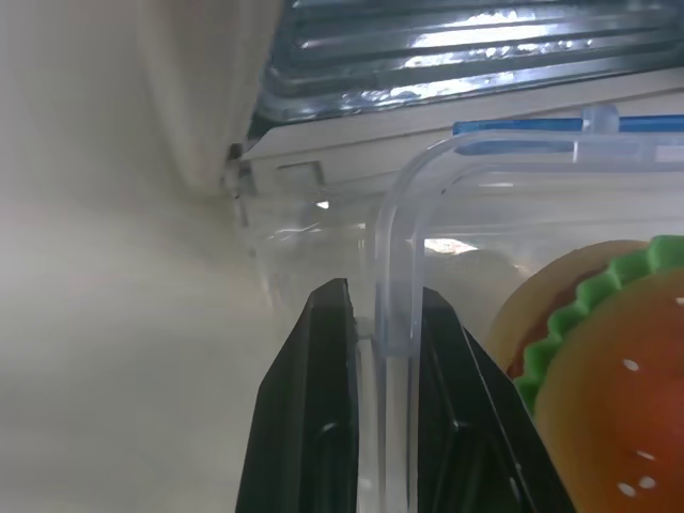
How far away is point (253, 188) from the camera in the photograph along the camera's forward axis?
0.157 m

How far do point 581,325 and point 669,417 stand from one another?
2.6cm

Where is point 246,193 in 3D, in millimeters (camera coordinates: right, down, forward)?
(-36, -24, 159)

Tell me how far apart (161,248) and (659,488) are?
162 millimetres

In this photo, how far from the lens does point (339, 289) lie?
0.082 meters

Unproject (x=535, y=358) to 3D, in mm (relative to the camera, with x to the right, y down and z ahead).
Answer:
(46, 24, 99)

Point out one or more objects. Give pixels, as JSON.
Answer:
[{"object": "wire rack", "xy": [449, 48]}]

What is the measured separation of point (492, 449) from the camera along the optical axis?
2.34 inches

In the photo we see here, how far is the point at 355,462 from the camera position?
6.1 cm

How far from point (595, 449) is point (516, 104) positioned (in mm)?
129

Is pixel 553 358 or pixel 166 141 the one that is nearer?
pixel 553 358

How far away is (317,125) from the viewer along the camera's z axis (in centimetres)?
15.1

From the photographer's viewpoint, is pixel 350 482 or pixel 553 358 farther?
pixel 553 358

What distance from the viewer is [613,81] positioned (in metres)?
0.173

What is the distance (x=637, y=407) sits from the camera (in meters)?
0.075

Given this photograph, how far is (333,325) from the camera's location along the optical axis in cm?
7.5

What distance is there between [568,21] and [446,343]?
0.158 meters
